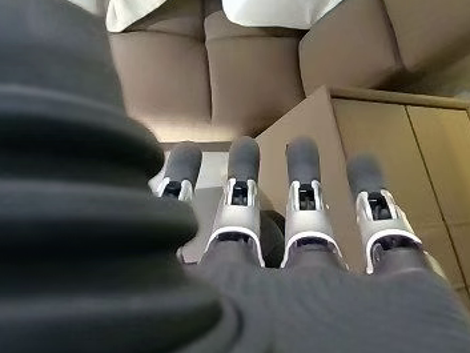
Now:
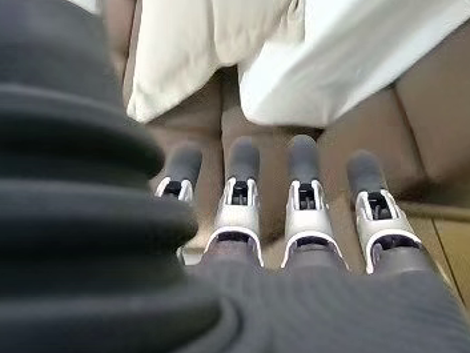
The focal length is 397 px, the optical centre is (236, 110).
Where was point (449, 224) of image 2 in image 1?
[419, 109]
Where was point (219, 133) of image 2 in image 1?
[202, 39]
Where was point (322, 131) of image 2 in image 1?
[305, 31]
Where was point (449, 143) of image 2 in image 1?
[426, 33]
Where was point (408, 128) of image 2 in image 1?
[388, 22]
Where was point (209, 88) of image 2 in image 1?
out of view
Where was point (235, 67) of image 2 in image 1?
out of view
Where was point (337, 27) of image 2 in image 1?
out of view
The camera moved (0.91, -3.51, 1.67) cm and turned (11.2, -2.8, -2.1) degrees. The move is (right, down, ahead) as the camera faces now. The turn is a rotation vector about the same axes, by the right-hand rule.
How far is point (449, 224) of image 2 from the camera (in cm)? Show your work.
Same point in image 1: (419, 109)
Lens distortion: small
With the camera's turn undone = (419, 109) rotated by (-11.2, 2.8, 2.1) degrees = (446, 196)
Shift in y = 196 − 224 = -28 px
Pixels from centre = 196 − 110 = 86 px
Depth = (focal length × move down − pixels from centre × move ahead) ÷ shift = (397 × (-3.51) − 86 × 1.67) ÷ (-28) = (-1393.47 − 143.62) ÷ (-28) = -1537.09 ÷ (-28) = 54.9 cm
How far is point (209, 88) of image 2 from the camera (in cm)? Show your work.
Same point in image 1: out of view, so can't triangulate
Depth ≈ 84.6 cm
